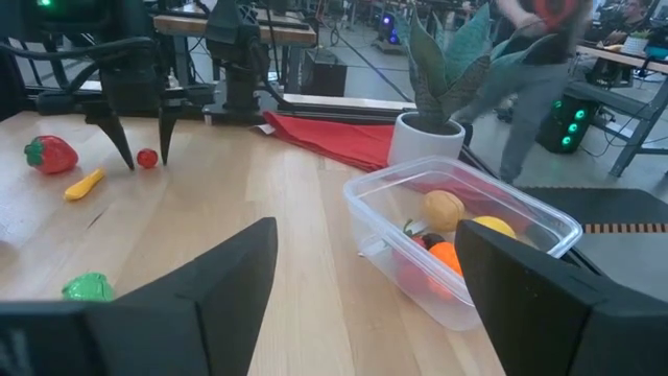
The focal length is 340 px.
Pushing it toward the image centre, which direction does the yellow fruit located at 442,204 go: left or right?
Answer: Left.
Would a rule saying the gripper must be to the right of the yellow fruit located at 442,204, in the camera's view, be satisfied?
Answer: No.
